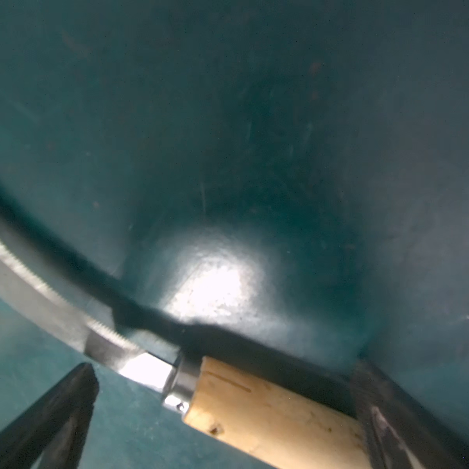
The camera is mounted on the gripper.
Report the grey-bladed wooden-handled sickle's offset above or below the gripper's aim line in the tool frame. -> Down: 4mm
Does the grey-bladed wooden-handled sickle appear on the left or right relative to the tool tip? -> Right
